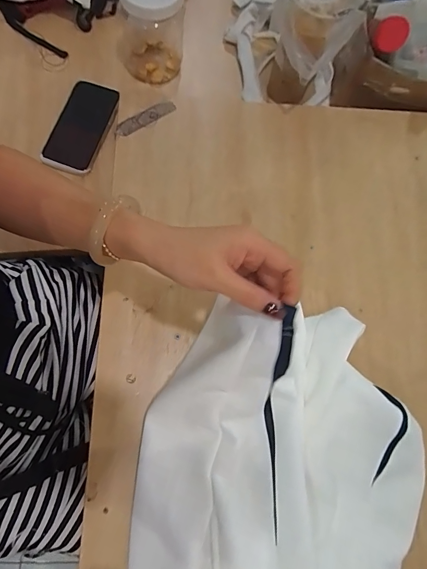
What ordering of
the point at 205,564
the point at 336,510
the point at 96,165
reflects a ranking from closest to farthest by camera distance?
the point at 205,564, the point at 336,510, the point at 96,165

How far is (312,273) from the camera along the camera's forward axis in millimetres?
496

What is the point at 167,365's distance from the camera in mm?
423

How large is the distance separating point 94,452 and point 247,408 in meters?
0.19

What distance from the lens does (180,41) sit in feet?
2.02

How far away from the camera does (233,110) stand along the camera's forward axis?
566 millimetres

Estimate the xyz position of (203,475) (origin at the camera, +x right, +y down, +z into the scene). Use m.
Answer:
(-0.013, 0.204, 0.355)

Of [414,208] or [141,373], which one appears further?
[414,208]

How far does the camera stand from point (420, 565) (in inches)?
15.63

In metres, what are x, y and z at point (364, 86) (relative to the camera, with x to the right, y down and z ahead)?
(0.232, -0.308, 0.591)

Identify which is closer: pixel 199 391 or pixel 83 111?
pixel 199 391

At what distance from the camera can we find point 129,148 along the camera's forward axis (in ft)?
1.71

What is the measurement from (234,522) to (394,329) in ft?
1.03

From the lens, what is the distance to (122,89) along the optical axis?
57.2cm

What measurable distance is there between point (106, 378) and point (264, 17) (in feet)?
2.27

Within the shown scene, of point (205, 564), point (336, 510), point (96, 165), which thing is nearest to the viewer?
point (205, 564)

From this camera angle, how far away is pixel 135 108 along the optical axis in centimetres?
52.9

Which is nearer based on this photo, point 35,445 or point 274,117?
point 35,445

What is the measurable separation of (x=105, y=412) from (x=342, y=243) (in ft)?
1.29

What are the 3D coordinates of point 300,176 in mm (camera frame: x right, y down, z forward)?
(125, -159, 544)

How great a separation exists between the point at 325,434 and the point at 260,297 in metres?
0.21

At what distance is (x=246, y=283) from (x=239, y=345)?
6.3cm

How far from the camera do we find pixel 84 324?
18.78 inches
